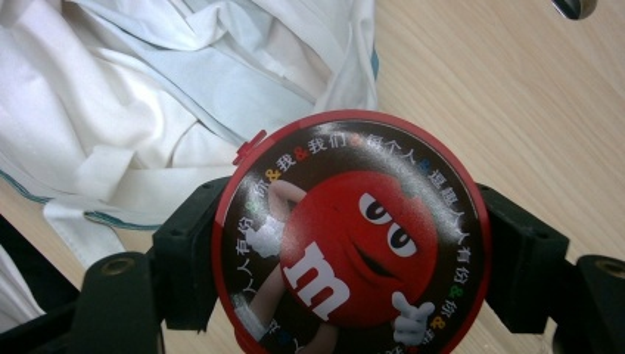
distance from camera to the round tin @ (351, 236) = 6.8 centimetres
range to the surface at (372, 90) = 20.3 centimetres
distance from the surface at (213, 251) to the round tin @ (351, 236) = 3.0 centimetres
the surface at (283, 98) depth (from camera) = 27.3 centimetres
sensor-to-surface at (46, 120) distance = 22.0 centimetres
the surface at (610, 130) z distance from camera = 31.1 centimetres
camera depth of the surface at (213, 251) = 7.0 centimetres
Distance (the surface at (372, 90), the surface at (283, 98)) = 9.5 centimetres
